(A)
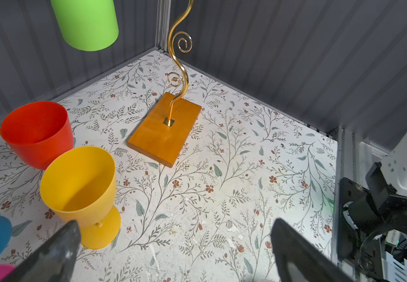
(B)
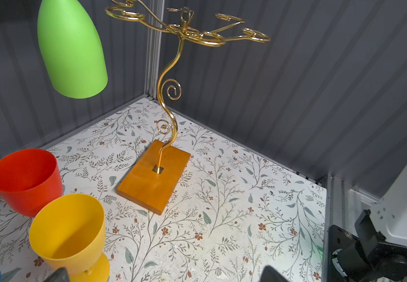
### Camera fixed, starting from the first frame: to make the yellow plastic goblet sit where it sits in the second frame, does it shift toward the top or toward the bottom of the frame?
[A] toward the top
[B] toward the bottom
[B] toward the bottom

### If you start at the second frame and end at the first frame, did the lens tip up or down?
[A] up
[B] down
[B] down

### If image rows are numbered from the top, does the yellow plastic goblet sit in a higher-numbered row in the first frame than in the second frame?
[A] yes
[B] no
[B] no

